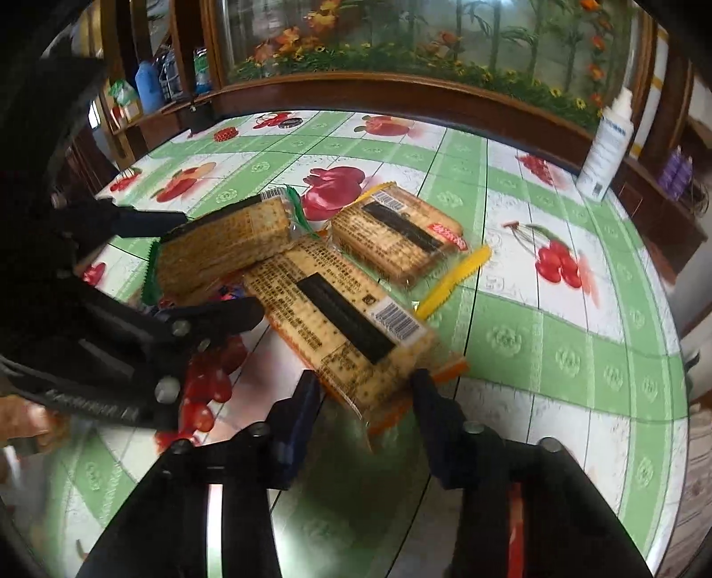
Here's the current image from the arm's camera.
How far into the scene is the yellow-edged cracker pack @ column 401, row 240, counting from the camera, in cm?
It's about 16.2 cm away.
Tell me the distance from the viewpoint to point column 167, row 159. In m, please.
It's 0.319 m away.
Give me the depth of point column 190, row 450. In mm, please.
Close to 64 mm.
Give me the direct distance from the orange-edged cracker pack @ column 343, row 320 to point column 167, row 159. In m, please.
I'd say 0.444 m.
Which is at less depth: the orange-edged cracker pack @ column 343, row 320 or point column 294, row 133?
The orange-edged cracker pack @ column 343, row 320 is in front.
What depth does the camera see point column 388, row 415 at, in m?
About 0.113 m from the camera.
